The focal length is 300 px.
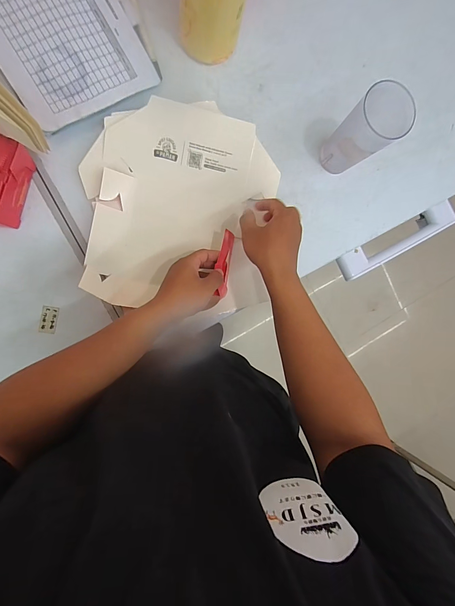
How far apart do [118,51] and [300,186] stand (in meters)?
0.366

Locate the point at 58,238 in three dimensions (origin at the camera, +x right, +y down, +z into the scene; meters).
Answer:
(-0.274, -0.104, 0.489)

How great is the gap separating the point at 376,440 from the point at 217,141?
481 mm

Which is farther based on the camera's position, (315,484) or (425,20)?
(425,20)

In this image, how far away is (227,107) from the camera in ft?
1.740

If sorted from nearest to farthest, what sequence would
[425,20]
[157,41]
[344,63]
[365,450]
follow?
[365,450]
[157,41]
[344,63]
[425,20]

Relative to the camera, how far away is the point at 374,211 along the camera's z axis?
1.933 ft

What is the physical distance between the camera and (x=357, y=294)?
148.7cm

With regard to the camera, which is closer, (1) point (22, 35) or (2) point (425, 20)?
(1) point (22, 35)

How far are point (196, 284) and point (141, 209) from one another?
176 mm

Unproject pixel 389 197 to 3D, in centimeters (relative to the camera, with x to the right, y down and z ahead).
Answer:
(31.9, -20.8, 59.2)

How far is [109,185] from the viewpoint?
1.568 ft

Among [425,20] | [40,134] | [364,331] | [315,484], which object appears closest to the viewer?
[315,484]

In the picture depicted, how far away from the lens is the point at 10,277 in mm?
474

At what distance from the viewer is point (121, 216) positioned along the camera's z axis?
0.492 metres

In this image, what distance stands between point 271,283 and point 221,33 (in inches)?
16.07

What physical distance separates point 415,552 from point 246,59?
69.7 centimetres

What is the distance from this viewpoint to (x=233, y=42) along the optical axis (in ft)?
1.640

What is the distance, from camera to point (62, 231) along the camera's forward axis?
49.0 centimetres

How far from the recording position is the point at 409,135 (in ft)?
1.929

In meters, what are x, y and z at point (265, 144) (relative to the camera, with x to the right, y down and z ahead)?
(0.068, -0.288, 0.547)

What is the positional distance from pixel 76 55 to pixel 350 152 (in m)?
0.451
